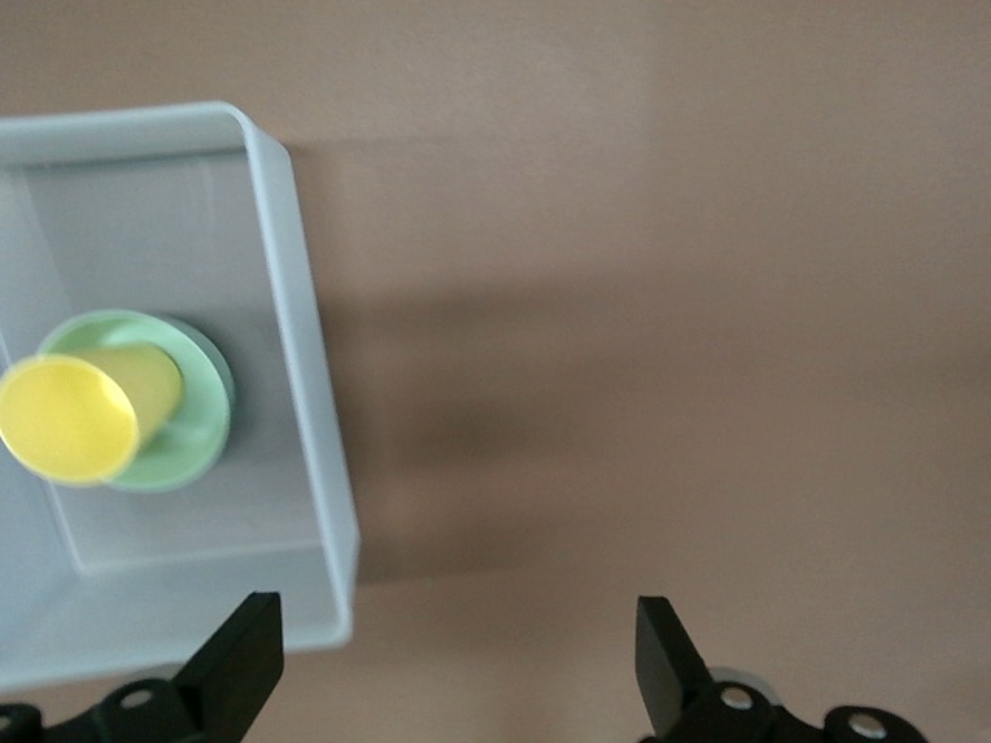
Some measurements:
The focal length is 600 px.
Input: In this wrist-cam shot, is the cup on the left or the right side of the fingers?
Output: left
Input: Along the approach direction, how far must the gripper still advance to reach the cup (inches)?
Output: 6.0
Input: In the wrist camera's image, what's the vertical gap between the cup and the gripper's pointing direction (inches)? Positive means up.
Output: 1.2
